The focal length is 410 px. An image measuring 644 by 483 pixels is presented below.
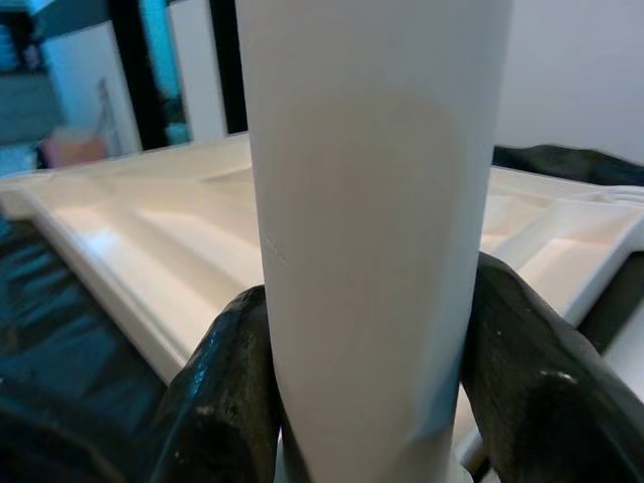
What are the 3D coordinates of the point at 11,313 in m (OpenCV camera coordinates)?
(-0.186, 0.046, 0.241)

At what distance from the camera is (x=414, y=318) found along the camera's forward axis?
0.199 feet

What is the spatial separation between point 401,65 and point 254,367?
4.9 centimetres

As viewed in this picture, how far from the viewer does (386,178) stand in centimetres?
5.7

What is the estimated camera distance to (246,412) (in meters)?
0.060

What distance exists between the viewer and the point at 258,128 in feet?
0.194

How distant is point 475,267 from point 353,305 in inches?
0.83

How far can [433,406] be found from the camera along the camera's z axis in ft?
0.222

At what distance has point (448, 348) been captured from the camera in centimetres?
6.6

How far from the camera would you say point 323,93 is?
56mm

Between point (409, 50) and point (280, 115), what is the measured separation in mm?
19

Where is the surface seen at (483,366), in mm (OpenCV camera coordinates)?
(26, 21, 66)

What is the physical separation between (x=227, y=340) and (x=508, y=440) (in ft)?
0.150

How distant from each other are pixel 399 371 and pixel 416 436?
14 millimetres

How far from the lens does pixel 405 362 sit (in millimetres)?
63

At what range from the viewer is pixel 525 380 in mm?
59

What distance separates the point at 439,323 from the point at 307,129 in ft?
0.117

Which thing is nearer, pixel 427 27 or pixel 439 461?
pixel 427 27

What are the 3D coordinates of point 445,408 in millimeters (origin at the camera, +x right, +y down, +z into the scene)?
(21, 29, 69)
